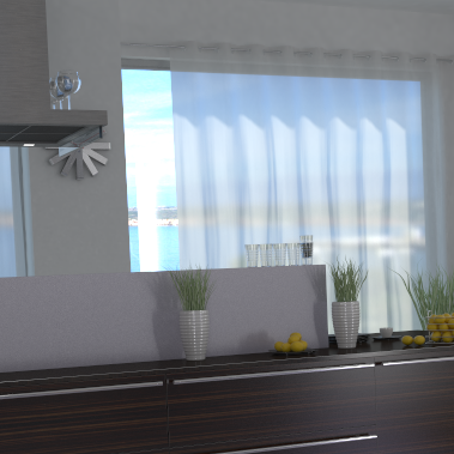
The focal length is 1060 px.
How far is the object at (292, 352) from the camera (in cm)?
538.2
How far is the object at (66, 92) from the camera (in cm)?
535.9
